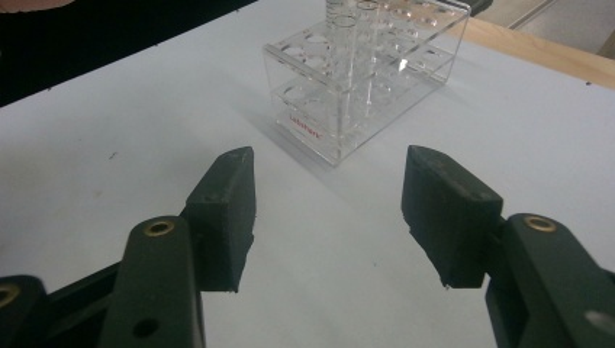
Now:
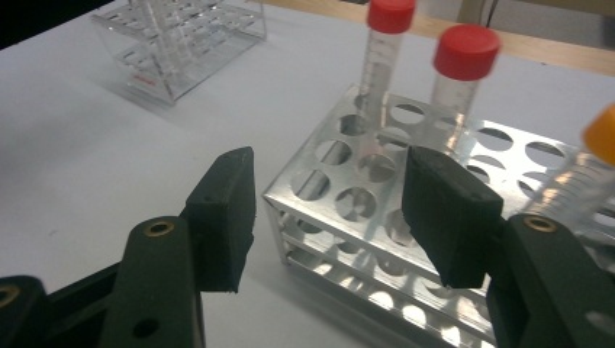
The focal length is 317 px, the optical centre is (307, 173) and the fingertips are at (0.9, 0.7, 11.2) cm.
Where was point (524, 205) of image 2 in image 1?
out of view
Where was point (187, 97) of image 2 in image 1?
[353, 157]
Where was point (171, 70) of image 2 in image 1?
[348, 126]
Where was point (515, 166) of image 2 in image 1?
out of view
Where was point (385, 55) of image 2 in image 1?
out of view
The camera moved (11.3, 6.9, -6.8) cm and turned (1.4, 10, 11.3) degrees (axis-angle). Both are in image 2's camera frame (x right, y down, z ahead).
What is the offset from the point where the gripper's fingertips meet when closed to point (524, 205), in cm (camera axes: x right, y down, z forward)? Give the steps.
In image 1: out of view, so can't triangulate
Depth ≈ 11.3 cm
Right of the camera ≈ 7.9 cm
Down from the camera ≈ 1.2 cm
Offset = (right, down, depth) - fingertips = (7.9, 1.2, 11.3) - (0.9, 0.7, 11.2) = (7.0, 0.5, 0.1) cm
Is that point where the fingertips would close? no
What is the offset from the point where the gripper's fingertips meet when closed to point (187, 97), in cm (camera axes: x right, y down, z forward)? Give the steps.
In image 1: (353, 157)
Lens distortion: small
With the camera's turn undone = (353, 157) rotated by (-1.4, -10, -11.3) degrees = (294, 162)
Shift in x = 294 - 187 = 107 px
Pixels from centre = 294 - 307 = -13 px
Depth = (focal length · move right - pixels from centre · move ahead) / shift = (317 · 11.3 - (-13) · (-6.8)) / 107 = (3582.1 - 88.4) / 107 = 3493.7 / 107 = 32.7 cm
Right of the camera = (x - centre x) · depth / focal length = (187 - 307) · 32.7 / 317 = -12.4 cm
Down from the camera = (y - centre y) · depth / focal length = (97 - 173) · 32.7 / 317 = -7.8 cm
Offset = (right, down, depth) - fingertips = (-12.4, -7.8, 32.7) - (0.9, 0.7, 11.2) = (-13.3, -8.5, 21.5) cm
Is that point where the fingertips would close? no
